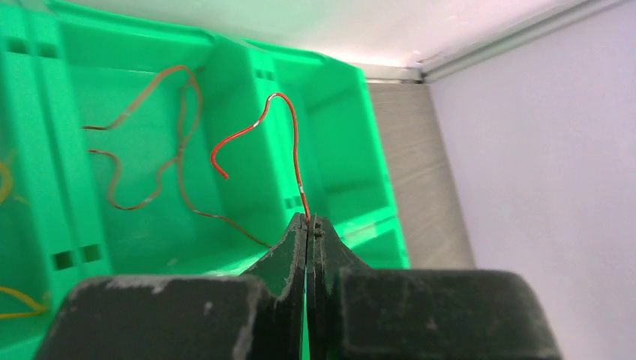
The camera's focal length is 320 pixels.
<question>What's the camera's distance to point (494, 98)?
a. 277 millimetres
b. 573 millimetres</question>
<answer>b</answer>
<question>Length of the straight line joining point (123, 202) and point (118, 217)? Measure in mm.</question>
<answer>10 millimetres.</answer>
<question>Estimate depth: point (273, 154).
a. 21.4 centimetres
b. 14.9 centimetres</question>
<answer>a</answer>
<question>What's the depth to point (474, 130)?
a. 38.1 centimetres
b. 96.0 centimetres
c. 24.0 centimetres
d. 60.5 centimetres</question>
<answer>d</answer>
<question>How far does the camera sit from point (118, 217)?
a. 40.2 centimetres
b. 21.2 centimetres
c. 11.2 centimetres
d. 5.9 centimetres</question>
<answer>b</answer>
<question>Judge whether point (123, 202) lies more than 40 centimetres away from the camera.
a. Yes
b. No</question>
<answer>b</answer>
